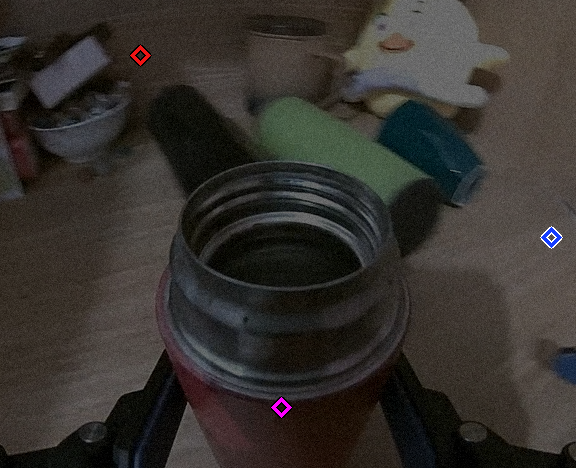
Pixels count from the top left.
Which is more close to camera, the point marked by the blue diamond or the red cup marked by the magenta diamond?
the red cup marked by the magenta diamond
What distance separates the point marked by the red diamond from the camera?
38.4 cm
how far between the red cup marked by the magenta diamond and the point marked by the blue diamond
34.3 cm
